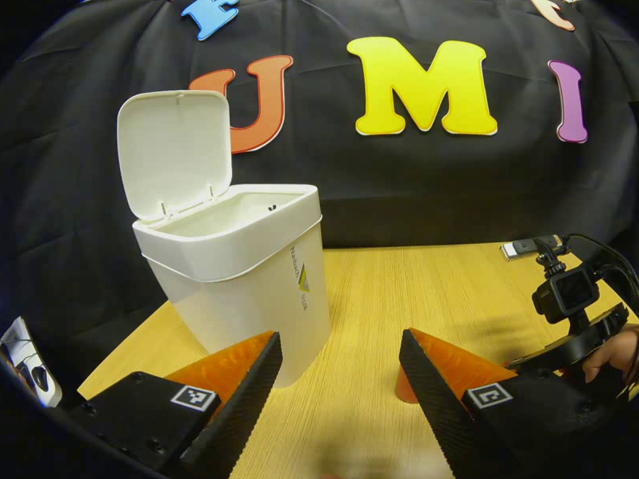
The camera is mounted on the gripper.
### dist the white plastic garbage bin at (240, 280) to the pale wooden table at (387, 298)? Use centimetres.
Estimated: 35.7 cm.

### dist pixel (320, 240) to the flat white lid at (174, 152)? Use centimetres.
Estimated: 24.6 cm.

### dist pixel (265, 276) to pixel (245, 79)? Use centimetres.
Estimated: 58.2 cm.

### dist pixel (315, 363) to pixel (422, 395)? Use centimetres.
Estimated: 30.4 cm.

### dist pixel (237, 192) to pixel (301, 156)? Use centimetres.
Estimated: 23.5 cm.

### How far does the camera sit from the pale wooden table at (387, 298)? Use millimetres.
490 mm.

